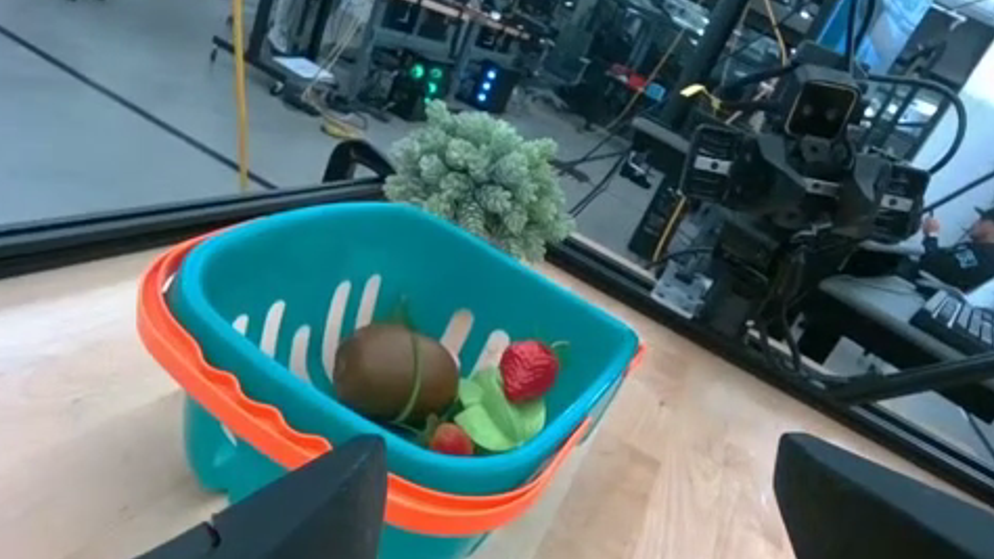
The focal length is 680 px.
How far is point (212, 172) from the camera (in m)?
2.72
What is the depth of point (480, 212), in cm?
49.3
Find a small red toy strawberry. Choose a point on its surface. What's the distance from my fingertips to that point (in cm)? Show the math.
Where the fingertips would meet: at (589, 470), depth ≈ 11.0 cm
Small red toy strawberry: at (528, 365), depth ≈ 35.9 cm
Ahead = object depth − fingertip depth = 35.9 − 11.0 = 24.9 cm
Right of the fingertips ≈ -0.9 cm
Down from the fingertips ≈ -1.2 cm
Total distance = √(ahead² + right² + down²) = √(24.9² + (-0.9)² + (-1.2)²) = 24.9 cm
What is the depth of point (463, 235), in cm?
40.8
